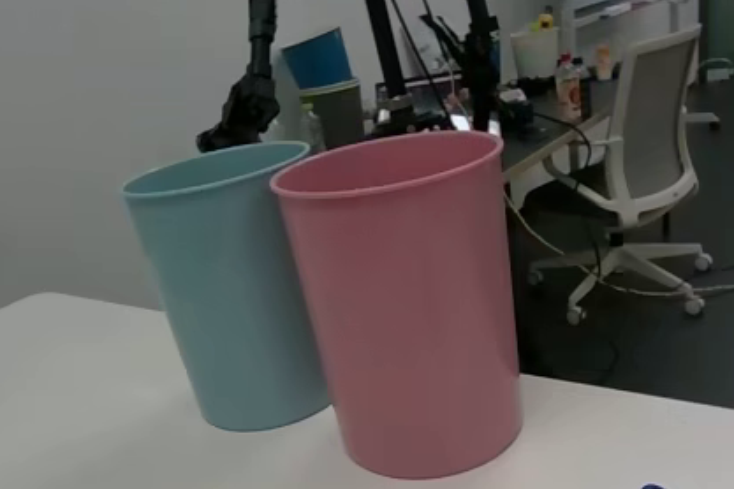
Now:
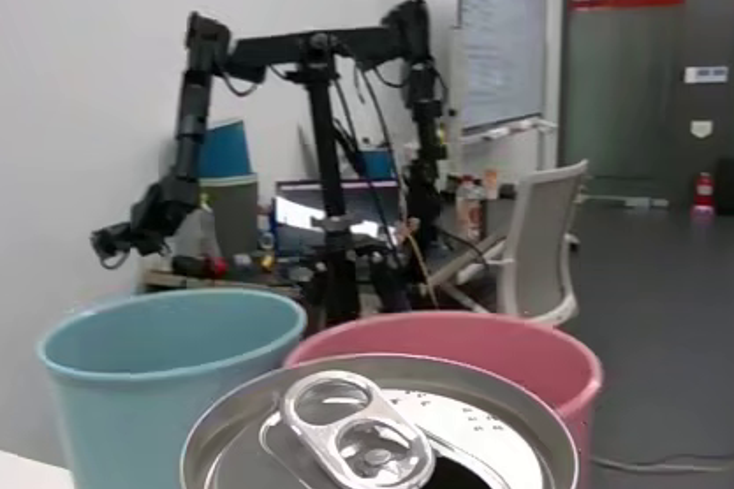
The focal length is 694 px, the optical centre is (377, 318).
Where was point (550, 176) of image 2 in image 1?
[658, 44]
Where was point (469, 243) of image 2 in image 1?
[569, 124]
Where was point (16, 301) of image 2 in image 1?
hidden
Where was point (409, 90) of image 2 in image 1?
out of view
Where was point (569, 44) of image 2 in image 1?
out of view
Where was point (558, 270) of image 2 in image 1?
[676, 145]
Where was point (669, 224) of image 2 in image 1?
out of view
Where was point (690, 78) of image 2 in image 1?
out of view
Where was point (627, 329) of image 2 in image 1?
out of view
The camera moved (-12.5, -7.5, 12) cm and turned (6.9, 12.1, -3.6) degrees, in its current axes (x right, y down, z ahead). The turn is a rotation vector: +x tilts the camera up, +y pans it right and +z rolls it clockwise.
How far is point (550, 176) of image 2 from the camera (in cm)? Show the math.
Match in image 1: (658, 44)
Lens distortion: small
With the camera's turn undone = (658, 44) rotated by (-6.9, -12.1, 3.6) degrees = (504, 162)
Shift in x = 504 - 550 = -46 px
Pixels from centre = 504 - 377 = 127 px
Depth = (focal length × move right - pixels from centre × move ahead) / shift = (694 × (-12.5) - 127 × 12) / (-46) = (-8675 - 1524) / (-46) = -10199 / (-46) = 221.7 cm
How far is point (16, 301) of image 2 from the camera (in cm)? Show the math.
Match in image 1: hidden, so can't triangulate
Depth ≈ 157.4 cm
